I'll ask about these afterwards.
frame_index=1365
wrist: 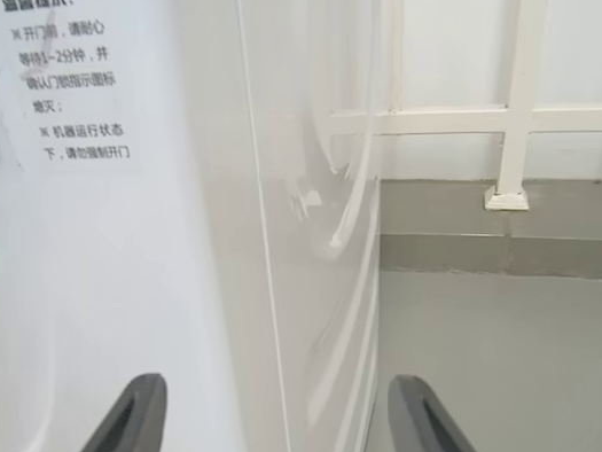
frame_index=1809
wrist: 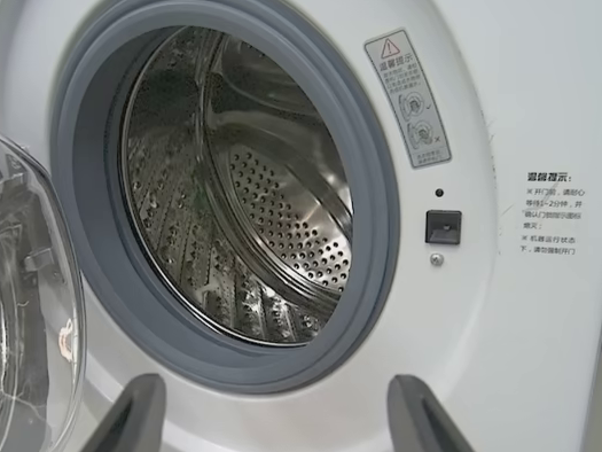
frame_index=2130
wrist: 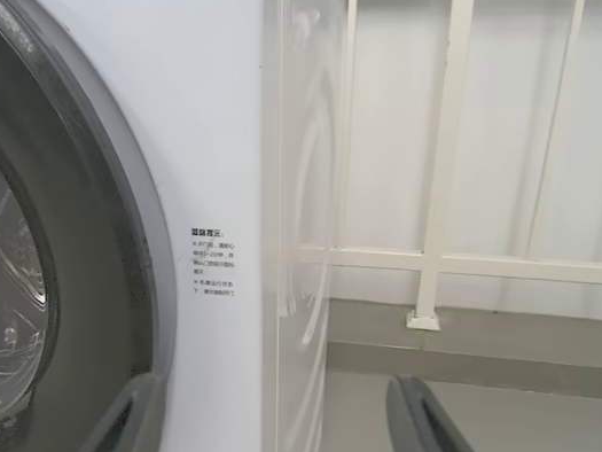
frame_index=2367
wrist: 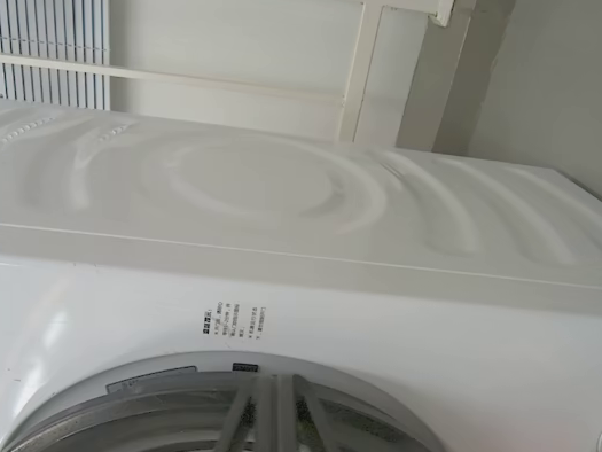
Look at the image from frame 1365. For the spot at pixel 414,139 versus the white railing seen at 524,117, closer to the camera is the white railing seen at 524,117.
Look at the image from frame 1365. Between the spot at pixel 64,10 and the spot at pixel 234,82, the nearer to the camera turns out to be the spot at pixel 64,10.
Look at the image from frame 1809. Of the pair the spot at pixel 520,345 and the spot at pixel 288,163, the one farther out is the spot at pixel 288,163.
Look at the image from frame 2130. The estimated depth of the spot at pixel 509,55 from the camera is 128.8 cm.
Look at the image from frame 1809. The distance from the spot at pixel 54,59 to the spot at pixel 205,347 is 28.4 cm.
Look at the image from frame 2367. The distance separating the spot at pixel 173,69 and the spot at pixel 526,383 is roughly 111.0 cm.
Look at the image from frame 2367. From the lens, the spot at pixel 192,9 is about 127.7 cm away.
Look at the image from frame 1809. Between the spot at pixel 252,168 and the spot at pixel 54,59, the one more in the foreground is the spot at pixel 54,59.
